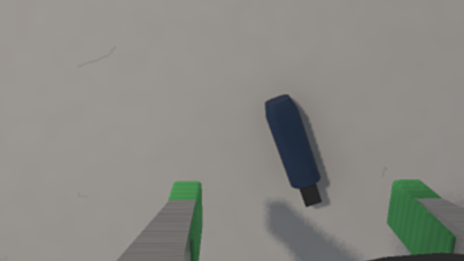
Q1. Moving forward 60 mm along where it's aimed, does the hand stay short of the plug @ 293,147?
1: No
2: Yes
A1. 1

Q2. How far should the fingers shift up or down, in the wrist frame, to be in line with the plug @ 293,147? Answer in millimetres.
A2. 5 mm up

